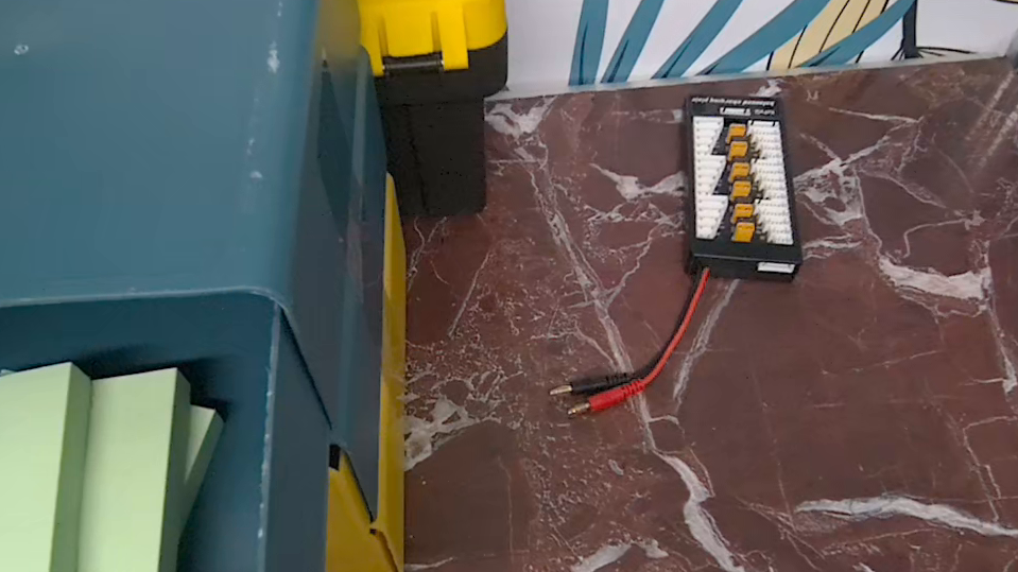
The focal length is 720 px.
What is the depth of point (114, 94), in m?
0.22
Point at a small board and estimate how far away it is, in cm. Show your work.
Position in the image: (741, 221)
Edges: (690, 188), (792, 187)
Size in the image = √((792 − 690)² + (188 − 187)²) = 102 px
Actual size ≈ 6.5 cm
Distance = focal length × actual size / size in the image = 720 × 6.5 / 102 = 45.9 cm
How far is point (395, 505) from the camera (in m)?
0.35
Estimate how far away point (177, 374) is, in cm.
22.1
